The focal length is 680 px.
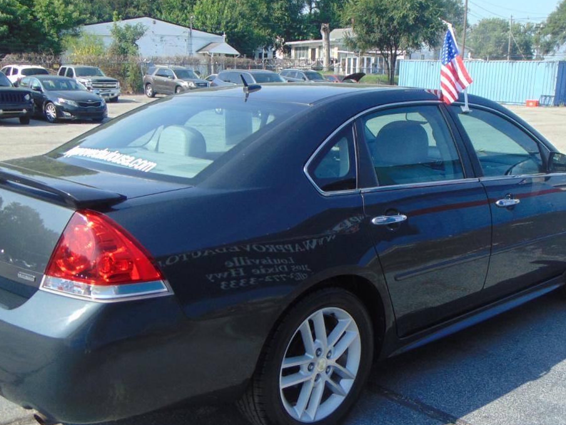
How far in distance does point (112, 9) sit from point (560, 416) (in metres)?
78.8

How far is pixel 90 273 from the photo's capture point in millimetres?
2507

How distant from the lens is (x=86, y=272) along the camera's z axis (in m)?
2.51

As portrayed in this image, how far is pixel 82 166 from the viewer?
11.0 ft

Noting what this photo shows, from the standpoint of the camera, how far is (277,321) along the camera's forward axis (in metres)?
2.93

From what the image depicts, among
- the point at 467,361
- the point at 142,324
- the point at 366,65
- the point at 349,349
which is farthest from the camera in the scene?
the point at 366,65

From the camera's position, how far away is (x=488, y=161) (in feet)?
14.2

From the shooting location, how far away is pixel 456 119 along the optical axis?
4.13 meters

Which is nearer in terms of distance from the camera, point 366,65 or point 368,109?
point 368,109

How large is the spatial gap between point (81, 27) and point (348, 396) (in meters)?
47.4

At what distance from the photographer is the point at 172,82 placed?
1342 inches

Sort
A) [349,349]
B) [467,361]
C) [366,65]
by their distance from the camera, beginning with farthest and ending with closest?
[366,65] → [467,361] → [349,349]

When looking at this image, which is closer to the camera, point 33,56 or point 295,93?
point 295,93

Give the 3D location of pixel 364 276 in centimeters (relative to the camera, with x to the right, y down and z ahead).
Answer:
(39, 31, 326)

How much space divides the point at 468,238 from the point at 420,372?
2.80 ft

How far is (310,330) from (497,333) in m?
2.07

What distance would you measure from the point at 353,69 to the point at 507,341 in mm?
69913

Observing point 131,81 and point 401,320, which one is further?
point 131,81

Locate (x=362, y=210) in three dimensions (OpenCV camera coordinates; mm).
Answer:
(385, -8, 3292)

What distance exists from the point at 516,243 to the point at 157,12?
81.1m

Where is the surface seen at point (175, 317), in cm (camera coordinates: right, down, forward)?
(-41, 40, 257)

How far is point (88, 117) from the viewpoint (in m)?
22.1

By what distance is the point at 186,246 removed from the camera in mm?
2640
